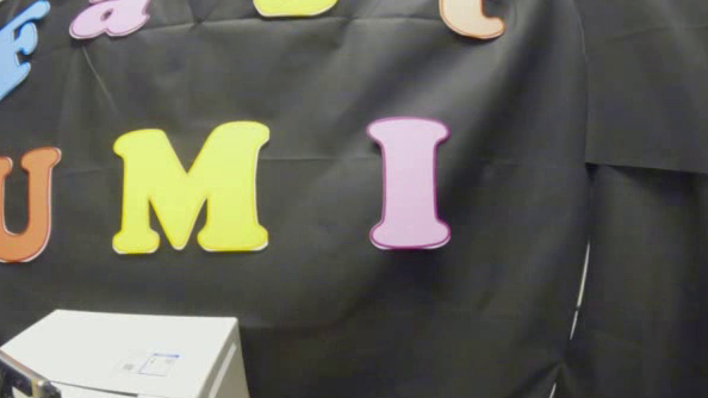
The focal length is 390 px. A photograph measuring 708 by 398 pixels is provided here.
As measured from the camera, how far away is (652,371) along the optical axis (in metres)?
0.552

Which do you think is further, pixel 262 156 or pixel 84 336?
pixel 262 156

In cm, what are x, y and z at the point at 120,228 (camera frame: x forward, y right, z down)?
(73.7, -51.3, 4.5)

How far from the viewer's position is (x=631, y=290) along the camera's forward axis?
667 mm

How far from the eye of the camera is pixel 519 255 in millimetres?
839

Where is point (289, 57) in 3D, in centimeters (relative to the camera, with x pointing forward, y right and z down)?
(79.5, -14.0, -36.3)

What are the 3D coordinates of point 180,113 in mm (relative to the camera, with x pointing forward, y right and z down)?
(769, -372, -230)

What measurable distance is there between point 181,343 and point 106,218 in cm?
39.9

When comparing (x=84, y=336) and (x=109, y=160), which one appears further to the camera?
(x=109, y=160)

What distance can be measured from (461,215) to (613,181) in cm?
38.6

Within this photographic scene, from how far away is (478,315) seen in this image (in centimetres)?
82.9

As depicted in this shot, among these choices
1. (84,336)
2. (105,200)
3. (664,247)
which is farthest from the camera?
(105,200)

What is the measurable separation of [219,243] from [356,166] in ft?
1.128

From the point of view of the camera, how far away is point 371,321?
0.809m

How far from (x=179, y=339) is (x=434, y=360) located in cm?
59.0

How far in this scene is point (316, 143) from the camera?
80.3 cm

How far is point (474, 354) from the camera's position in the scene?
0.832 meters

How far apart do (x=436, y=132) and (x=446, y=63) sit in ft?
0.648

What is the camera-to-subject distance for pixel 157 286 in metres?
0.756

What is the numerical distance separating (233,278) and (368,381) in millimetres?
427

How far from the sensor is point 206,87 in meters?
0.777

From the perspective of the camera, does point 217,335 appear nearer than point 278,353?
Yes

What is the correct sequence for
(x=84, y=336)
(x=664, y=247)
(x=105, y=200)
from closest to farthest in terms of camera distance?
1. (x=84, y=336)
2. (x=664, y=247)
3. (x=105, y=200)
